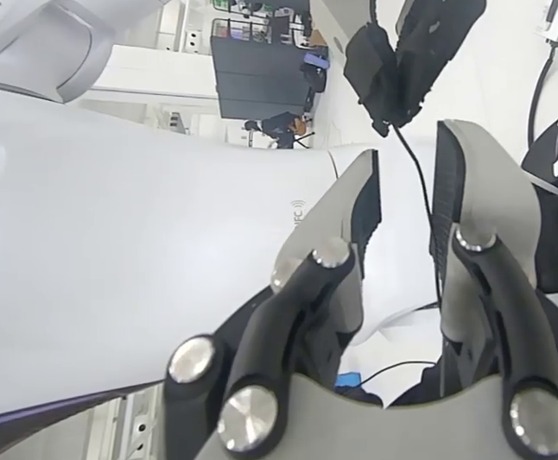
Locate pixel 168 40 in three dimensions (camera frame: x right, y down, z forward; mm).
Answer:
(-1667, -2978, 6268)

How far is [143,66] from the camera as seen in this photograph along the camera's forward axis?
19.675 feet

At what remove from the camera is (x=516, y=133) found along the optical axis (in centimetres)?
130.9

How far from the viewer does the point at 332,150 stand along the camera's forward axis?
419 mm

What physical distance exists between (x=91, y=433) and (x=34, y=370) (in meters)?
5.502

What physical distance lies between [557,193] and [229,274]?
639mm

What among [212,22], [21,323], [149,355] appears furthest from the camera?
[212,22]

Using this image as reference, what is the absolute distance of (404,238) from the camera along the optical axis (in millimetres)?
366

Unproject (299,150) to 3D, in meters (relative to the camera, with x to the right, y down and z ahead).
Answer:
(0.023, -0.087, 0.423)

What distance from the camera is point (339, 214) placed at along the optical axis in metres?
0.098

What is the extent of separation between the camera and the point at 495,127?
144.6cm

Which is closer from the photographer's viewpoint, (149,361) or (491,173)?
(491,173)

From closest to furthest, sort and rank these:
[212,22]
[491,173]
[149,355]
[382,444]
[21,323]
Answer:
[382,444]
[491,173]
[21,323]
[149,355]
[212,22]

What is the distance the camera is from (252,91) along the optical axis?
16.467 ft

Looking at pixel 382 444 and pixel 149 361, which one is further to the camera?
pixel 149 361

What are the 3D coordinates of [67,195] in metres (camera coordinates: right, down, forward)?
(-0.150, -0.033, 0.355)

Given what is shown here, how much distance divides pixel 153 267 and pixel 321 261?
29.0cm

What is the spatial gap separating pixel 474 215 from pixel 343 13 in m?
0.074

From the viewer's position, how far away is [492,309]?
0.068 m

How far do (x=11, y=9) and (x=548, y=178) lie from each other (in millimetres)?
899

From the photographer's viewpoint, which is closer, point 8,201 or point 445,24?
point 445,24

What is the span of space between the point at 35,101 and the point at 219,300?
9.12 inches

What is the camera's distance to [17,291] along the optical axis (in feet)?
1.105
